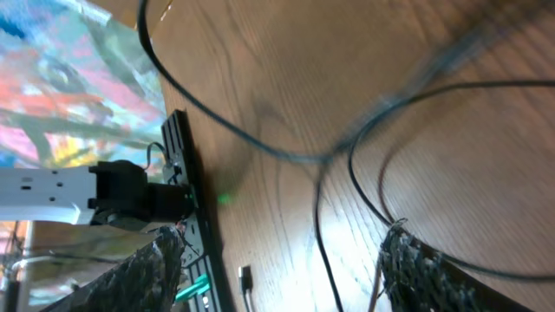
How far forward must the end effector still travel before its fingertips come level with the plug at (245, 279)? A rough figure will do.
Answer:
Moving straight along its axis, the tool tip reaches the level of the plug at (245, 279) after 210 millimetres.
the move, not forward, that aims the claw at the plug at (245, 279)? A rough figure will do.
Answer:
Relative to where the gripper currently aims, the plug at (245, 279) lies 42 millimetres to the left and 249 millimetres down.
